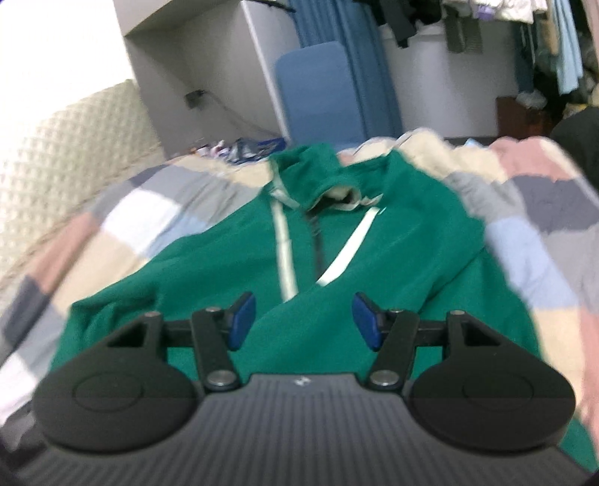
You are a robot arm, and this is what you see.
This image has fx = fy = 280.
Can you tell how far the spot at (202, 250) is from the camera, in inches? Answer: 18.8 in.
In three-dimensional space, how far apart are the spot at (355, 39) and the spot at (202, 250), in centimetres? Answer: 194.5 cm.
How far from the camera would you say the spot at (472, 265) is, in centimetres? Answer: 28.3 cm.
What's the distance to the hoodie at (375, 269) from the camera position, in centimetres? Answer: 34.7 cm.
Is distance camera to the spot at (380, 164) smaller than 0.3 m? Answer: No.
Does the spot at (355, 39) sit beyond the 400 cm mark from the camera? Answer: No.
